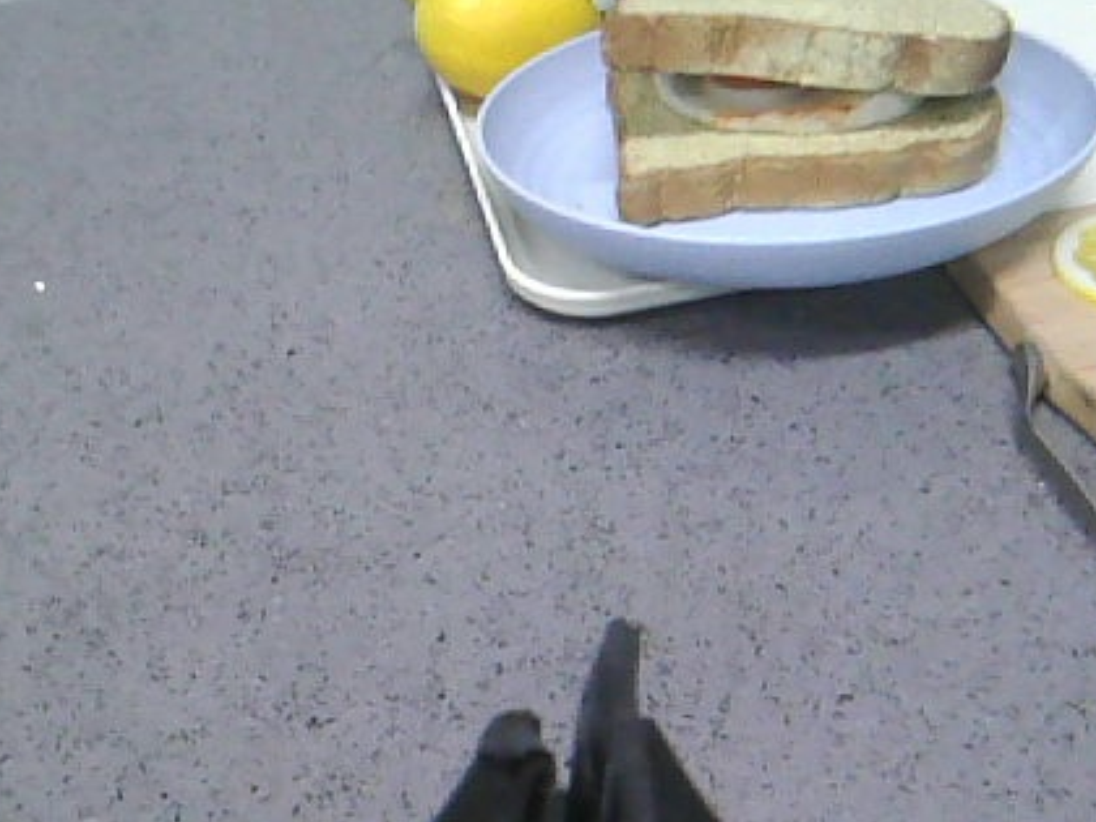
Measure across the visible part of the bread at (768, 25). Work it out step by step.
True size ~ 13.6 cm
Endpoints: (610, 11), (1007, 48)
Apparent size = sqrt((1007 - 610)**2 + (48 - 11)**2) = 399 px
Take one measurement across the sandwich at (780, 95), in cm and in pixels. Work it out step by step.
True size ~ 14.4 cm
Endpoints: (609, 95), (998, 95)
Apparent size = 998 - 609 = 389 px
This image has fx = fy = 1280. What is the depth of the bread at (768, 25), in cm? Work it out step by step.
Distance = focal length * true size / apparent size = 1280 * 13.6 / 399 = 43.6 cm
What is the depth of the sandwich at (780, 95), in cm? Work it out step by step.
Distance = focal length * true size / apparent size = 1280 * 14.4 / 389 = 47.4 cm
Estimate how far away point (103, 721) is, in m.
0.333
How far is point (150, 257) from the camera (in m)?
0.493
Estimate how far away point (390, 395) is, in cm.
42.4
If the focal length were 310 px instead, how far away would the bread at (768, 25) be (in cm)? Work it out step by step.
Distance = focal length * true size / apparent size = 310 * 13.6 / 399 = 10.6 cm
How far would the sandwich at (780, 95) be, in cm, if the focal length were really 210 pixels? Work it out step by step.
Distance = focal length * true size / apparent size = 210 * 14.4 / 389 = 7.8 cm
